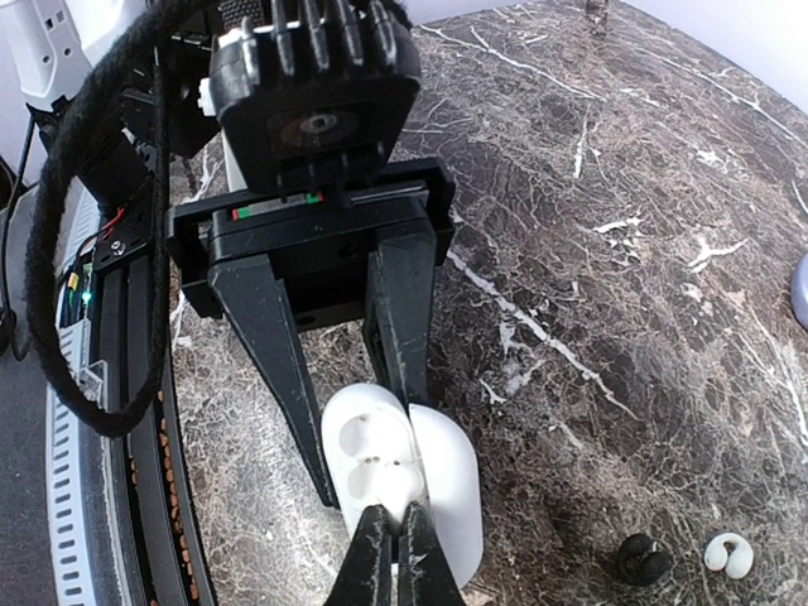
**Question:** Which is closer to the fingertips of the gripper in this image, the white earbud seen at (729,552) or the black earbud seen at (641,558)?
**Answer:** The black earbud.

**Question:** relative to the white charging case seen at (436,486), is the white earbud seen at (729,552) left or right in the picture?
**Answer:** Right.

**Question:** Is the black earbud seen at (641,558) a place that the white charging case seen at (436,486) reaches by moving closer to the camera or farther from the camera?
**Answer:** Farther.

